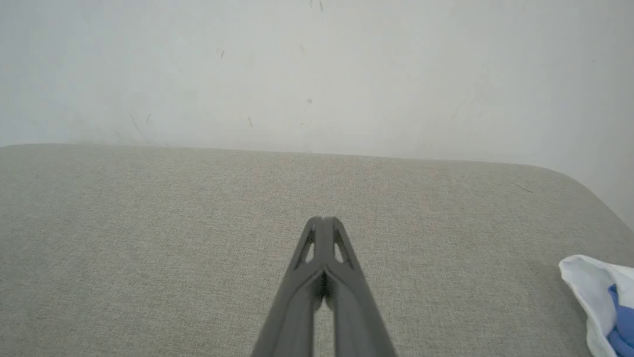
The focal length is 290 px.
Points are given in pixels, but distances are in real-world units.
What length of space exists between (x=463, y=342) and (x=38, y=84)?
919 mm

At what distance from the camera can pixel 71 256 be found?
278 millimetres

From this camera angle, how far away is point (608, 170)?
1.725 ft

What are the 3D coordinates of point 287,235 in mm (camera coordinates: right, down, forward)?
(-30, 58, 294)

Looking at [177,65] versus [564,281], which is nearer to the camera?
[564,281]

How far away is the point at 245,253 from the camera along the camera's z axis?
0.898ft

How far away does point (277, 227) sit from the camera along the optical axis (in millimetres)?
304

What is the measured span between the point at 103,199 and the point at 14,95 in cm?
57.9

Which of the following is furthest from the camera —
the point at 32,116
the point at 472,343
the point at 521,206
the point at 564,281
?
the point at 32,116

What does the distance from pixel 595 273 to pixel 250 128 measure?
1.877ft

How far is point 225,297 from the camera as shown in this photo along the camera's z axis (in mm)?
233

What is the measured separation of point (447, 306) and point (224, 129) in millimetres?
547

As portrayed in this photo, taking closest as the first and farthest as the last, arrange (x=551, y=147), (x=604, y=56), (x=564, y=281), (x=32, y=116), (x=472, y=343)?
(x=472, y=343)
(x=564, y=281)
(x=604, y=56)
(x=551, y=147)
(x=32, y=116)

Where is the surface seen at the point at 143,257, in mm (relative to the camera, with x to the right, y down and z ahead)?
(-168, 76, 275)

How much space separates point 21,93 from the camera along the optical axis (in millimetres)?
673

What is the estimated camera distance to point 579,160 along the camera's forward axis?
1.728 feet

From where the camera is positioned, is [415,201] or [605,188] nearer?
[415,201]

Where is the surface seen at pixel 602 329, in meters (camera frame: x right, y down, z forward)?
(0.209, 0.109, 0.182)

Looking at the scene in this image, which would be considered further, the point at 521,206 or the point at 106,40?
the point at 106,40

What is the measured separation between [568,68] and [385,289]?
1.659 ft

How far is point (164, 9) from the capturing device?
1.769 ft

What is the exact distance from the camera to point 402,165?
0.43 m

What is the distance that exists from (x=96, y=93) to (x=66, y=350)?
608mm
